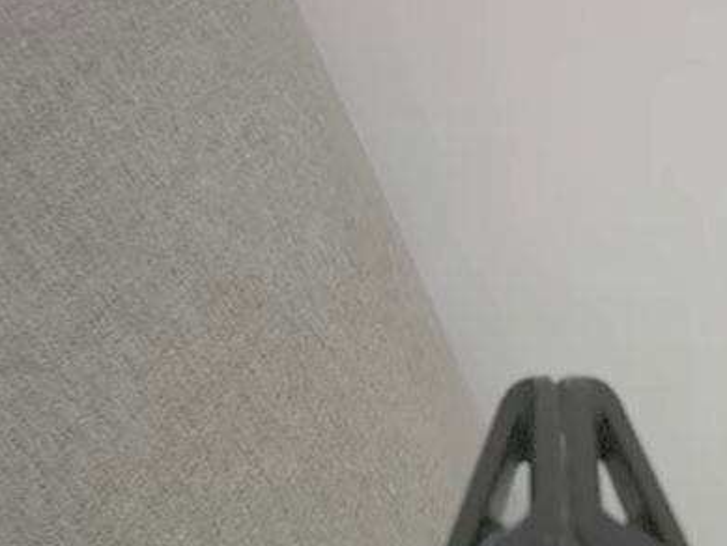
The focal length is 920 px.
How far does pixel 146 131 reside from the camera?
291 millimetres

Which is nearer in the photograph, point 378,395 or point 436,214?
point 378,395

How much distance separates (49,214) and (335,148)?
0.18m

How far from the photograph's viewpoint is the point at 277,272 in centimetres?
33.0

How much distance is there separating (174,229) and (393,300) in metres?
0.15

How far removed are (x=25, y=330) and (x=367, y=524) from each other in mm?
147

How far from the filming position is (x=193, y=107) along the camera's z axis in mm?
318

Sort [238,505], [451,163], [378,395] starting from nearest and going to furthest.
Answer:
[238,505], [378,395], [451,163]

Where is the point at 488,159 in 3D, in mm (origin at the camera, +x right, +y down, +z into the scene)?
(85, -79, 635)

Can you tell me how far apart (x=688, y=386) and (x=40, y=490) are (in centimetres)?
56.3

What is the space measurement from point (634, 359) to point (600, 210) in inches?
5.08

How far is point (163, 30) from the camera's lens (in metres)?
0.32

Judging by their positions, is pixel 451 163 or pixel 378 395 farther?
pixel 451 163

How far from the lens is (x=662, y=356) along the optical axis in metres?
0.68

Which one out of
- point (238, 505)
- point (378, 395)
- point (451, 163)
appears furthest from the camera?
point (451, 163)

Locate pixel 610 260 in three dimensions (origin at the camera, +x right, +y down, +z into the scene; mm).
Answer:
(175, -9, 648)

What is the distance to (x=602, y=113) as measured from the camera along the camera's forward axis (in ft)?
1.96

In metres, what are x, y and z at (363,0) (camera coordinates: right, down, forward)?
(0.001, -0.174, 0.602)

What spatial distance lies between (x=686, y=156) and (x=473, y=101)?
0.15 m

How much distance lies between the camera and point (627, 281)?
2.141 feet

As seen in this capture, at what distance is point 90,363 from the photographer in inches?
9.55

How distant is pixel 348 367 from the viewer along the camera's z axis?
13.93 inches
